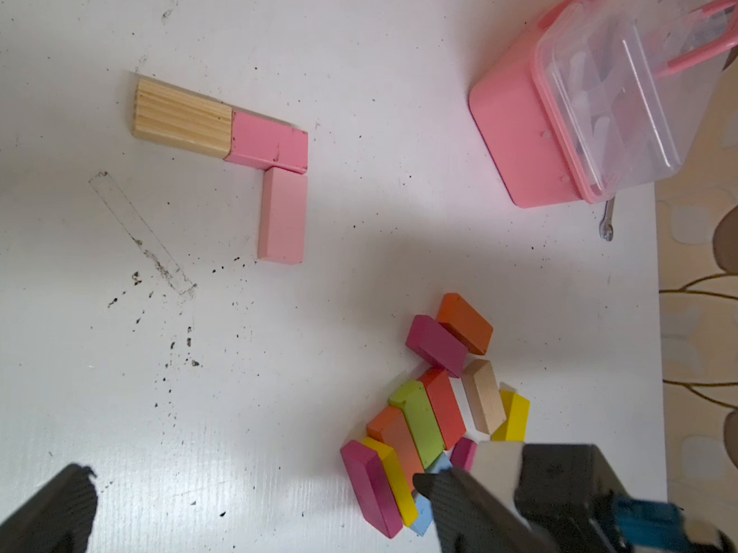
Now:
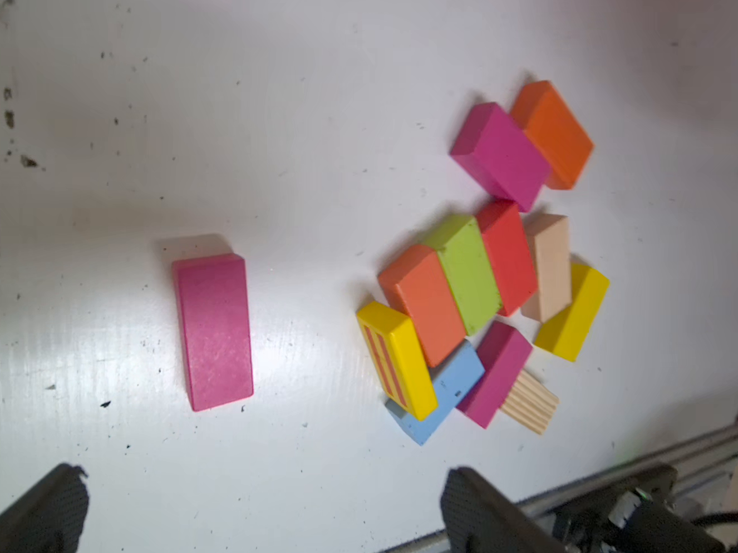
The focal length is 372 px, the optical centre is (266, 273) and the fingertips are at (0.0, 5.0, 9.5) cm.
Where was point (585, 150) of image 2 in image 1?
[488, 331]
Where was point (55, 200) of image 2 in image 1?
[206, 383]
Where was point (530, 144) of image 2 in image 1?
[450, 332]
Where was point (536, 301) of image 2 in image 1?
[483, 420]
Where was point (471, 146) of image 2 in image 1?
[414, 339]
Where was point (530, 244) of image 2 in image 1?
[469, 383]
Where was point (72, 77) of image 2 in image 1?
[218, 317]
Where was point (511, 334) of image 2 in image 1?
[470, 445]
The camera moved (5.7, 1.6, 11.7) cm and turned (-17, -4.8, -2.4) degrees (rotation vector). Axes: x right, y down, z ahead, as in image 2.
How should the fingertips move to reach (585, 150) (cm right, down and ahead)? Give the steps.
Same point in image 1: (488, 331)
Lens distortion: small, but non-square pixels can throw off triangulation
Depth ≈ 22.1 cm
Right of the camera ≈ 19.0 cm
Down from the camera ≈ -6.9 cm
From the fingertips = (right, down, depth) - fingertips = (19.0, -6.9, 22.1) - (0.0, 5.0, 9.5) = (19.0, -11.9, 12.6) cm
Would closing now pinch that exact spot? no
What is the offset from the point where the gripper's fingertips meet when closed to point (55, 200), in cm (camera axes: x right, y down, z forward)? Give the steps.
Same point in image 1: (206, 383)
Lens distortion: small
Without the rotation = (206, 383) rotated by (17, 4.8, 2.4) degrees = (238, 267)
Parallax in x = 238 - 55 = 183 px
Pixels from centre = 238 - 266 = -28 px
Depth = (focal length * move right - pixels from centre * move ahead) / parallax = (372 * 5.7 - (-28) * 11.7) / 183 = (2120.4 - (-327.6)) / 183 = 2448 / 183 = 13.4 cm
Right of the camera = (x - centre x) * depth / focal length = (55 - 266) * 13.4 / 372 = -7.6 cm
Down from the camera = (y - centre y) * depth / focal length = (200 - 273) * 13.4 / 372 = -2.6 cm
From the fingertips = (right, down, depth) - fingertips = (-7.6, -2.6, 13.4) - (0.0, 5.0, 9.5) = (-7.6, -7.6, 3.9) cm
Would closing now pinch that exact spot? no
